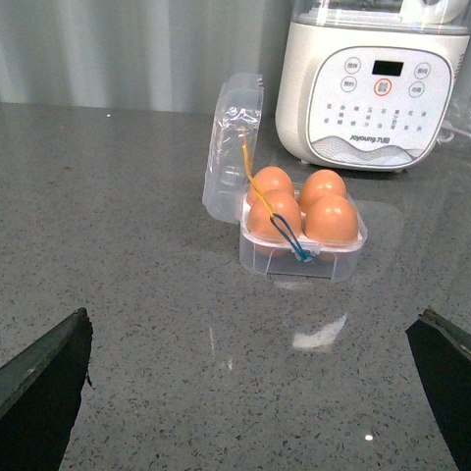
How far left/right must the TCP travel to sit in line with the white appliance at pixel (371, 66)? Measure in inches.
6.3 in right
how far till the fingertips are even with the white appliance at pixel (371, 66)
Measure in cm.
Roughly 37.9 cm
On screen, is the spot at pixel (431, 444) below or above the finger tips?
Below
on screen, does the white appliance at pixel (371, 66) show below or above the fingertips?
Above
